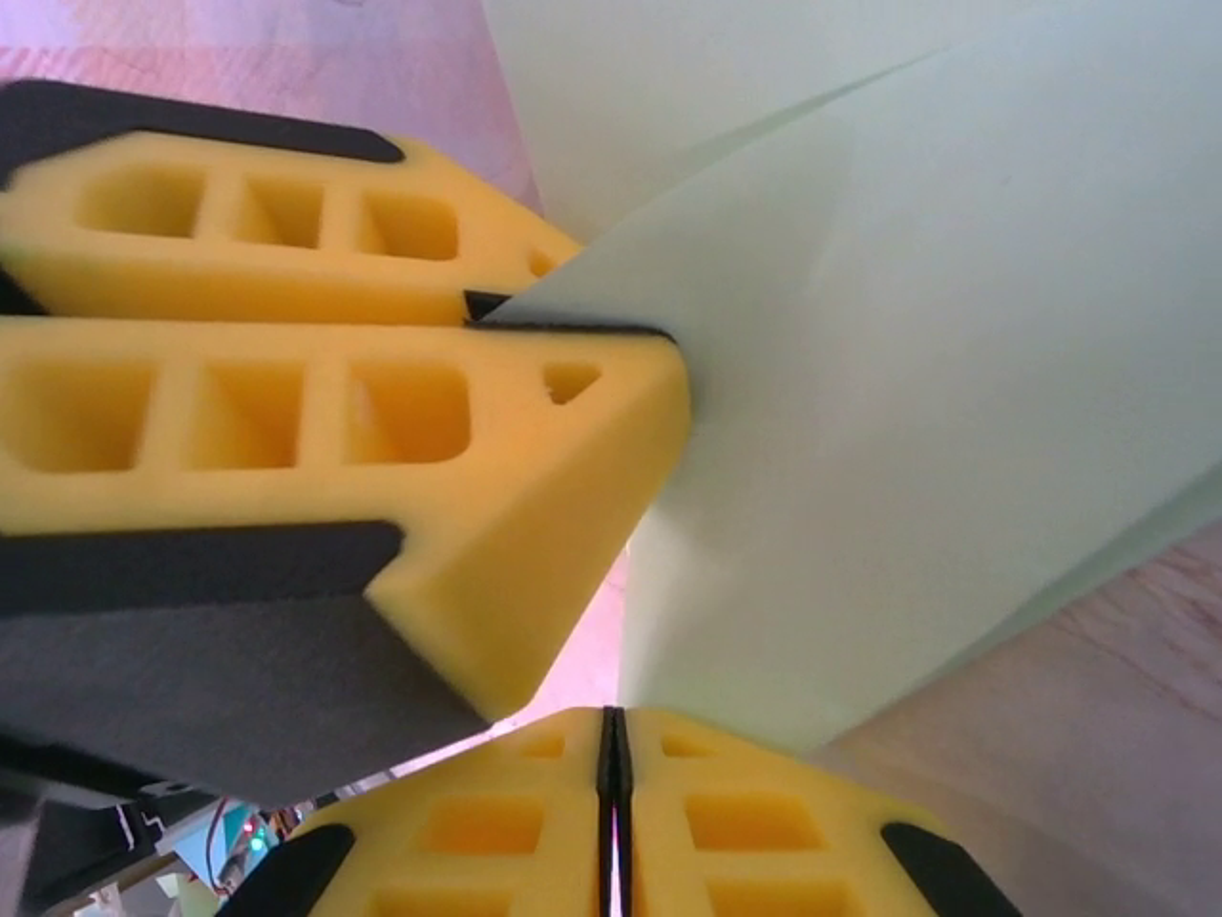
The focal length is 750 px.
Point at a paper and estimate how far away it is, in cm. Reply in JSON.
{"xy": [955, 383], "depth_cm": 6.0}
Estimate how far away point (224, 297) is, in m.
0.066
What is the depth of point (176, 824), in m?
0.385
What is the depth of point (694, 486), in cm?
8.7
